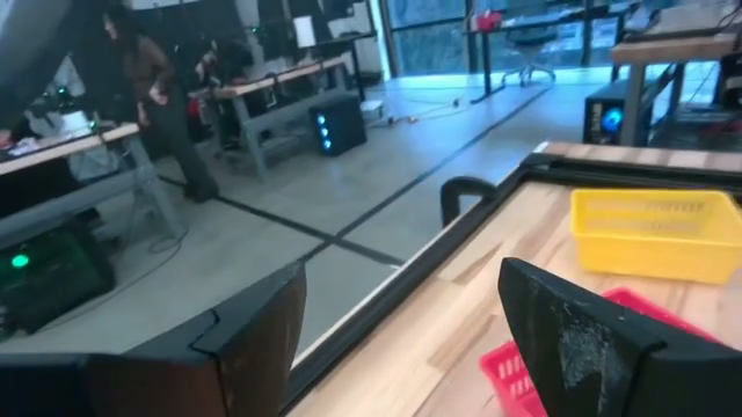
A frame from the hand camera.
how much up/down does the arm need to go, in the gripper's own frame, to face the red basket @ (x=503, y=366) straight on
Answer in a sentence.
The up/down offset of the red basket from the tool axis, in the tool frame, is 15.8 centimetres down.
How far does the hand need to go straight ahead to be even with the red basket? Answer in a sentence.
For the fingertips to be even with the red basket, the arm must advance 13.7 centimetres.
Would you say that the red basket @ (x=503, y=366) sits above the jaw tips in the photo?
No.
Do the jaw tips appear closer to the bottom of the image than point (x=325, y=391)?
No.
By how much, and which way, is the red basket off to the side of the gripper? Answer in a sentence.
The horizontal offset in the image from the tool tip to the red basket is 9.1 centimetres to the right.
